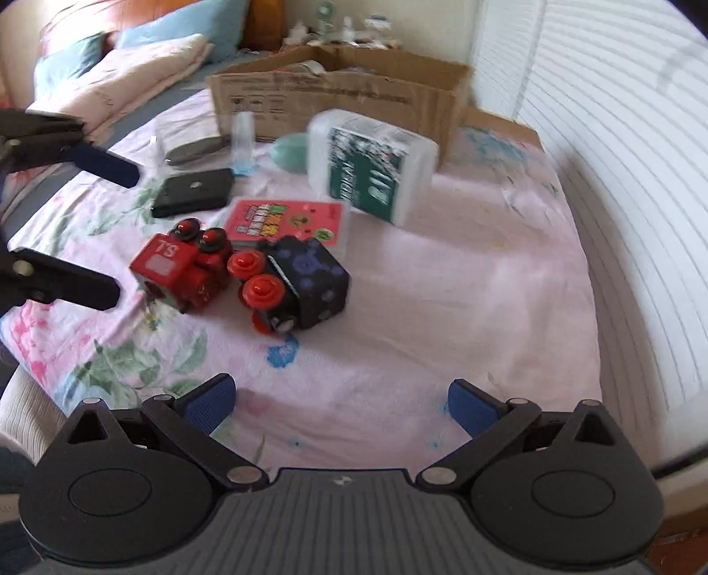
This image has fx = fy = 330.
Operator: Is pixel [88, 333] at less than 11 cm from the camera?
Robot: nope
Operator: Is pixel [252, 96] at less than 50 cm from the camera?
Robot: yep
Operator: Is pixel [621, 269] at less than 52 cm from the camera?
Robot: yep
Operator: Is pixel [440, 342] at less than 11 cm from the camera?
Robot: nope
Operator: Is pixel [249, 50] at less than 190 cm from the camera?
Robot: yep
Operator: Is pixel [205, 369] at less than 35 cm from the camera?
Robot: yep
